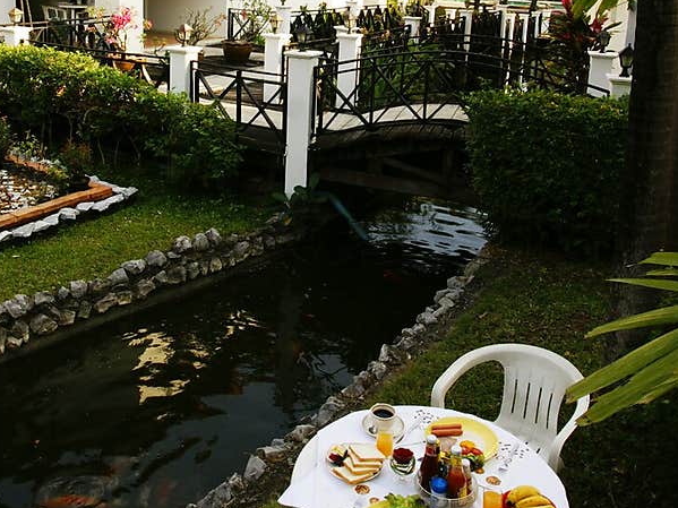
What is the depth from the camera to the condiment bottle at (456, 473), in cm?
347.1
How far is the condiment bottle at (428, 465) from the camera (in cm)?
354.1
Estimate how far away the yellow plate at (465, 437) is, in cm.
399.3
